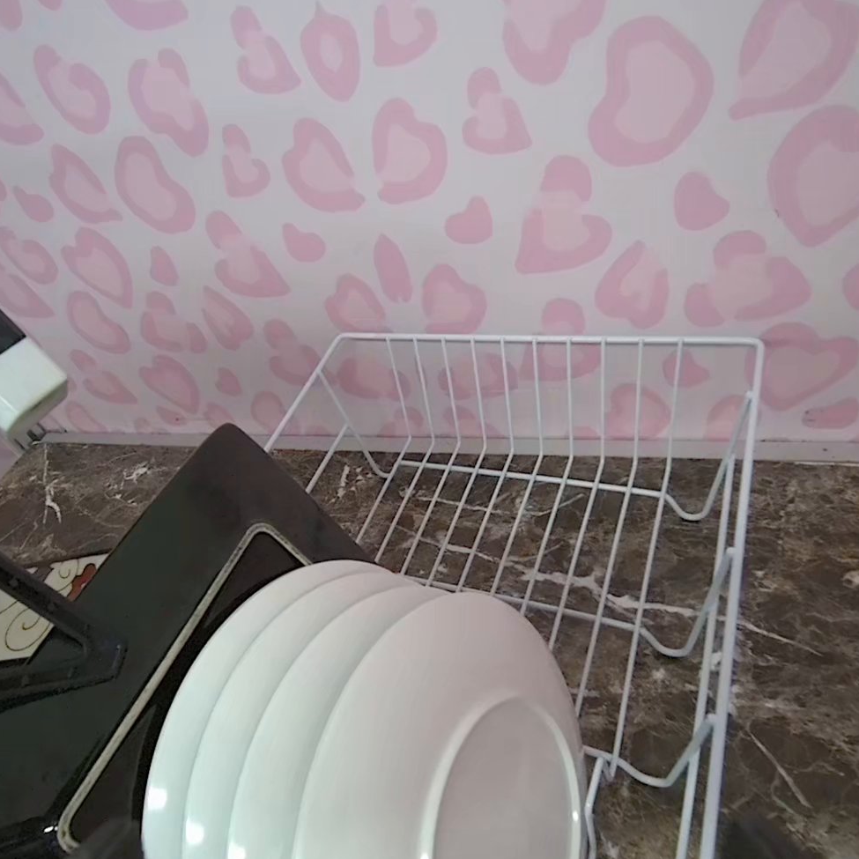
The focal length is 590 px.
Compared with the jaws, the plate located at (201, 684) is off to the left.
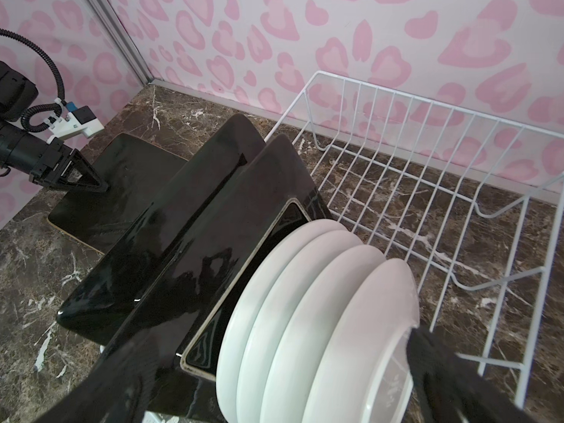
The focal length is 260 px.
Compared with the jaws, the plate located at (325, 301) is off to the right.
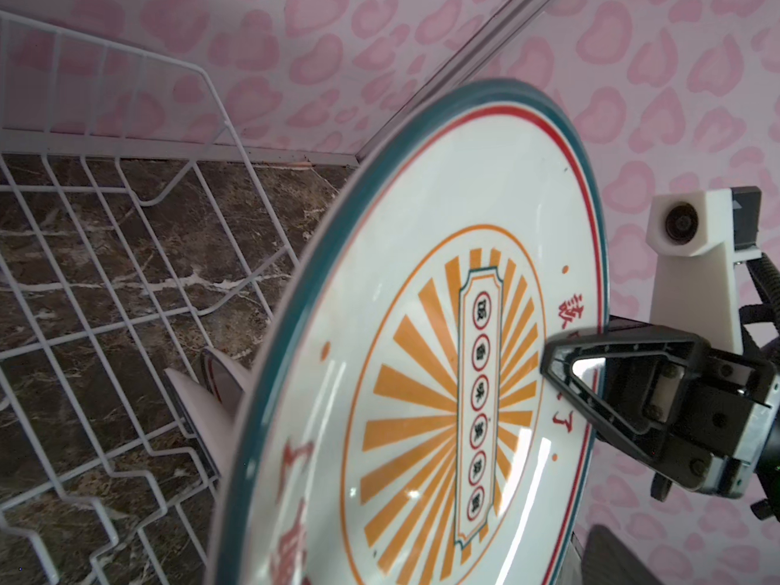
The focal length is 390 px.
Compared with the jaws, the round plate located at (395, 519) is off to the left.
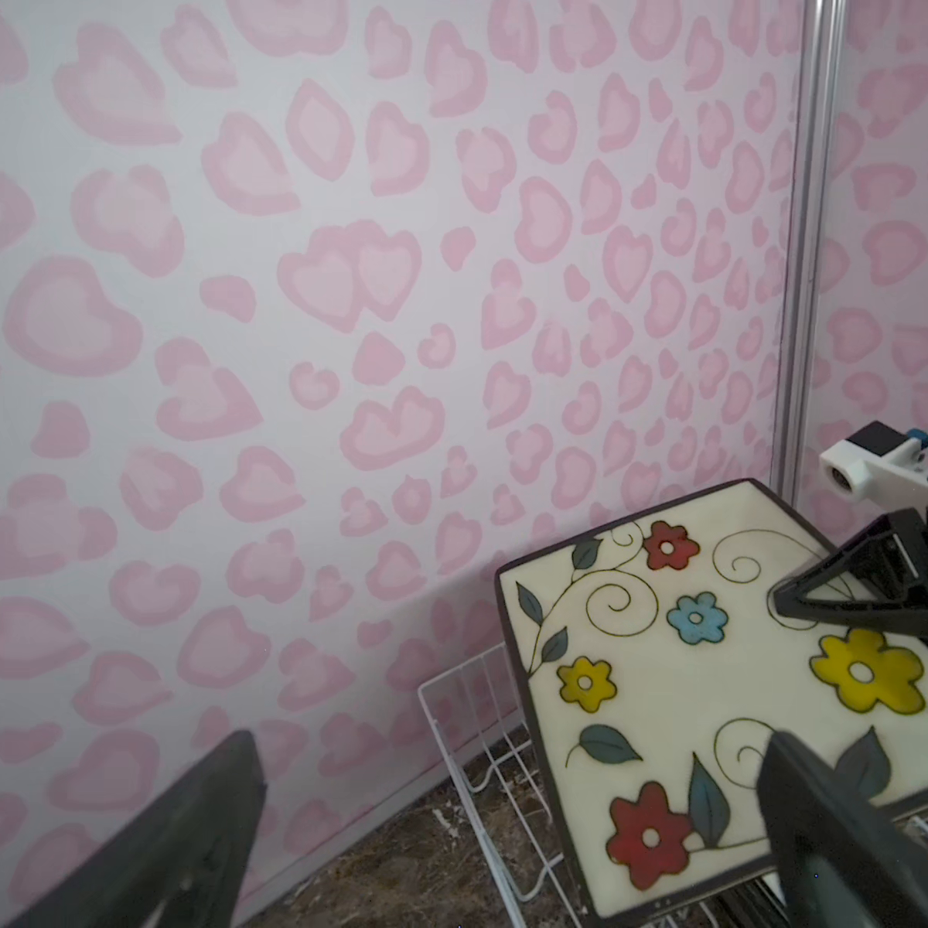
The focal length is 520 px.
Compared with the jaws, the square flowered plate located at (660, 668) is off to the right.
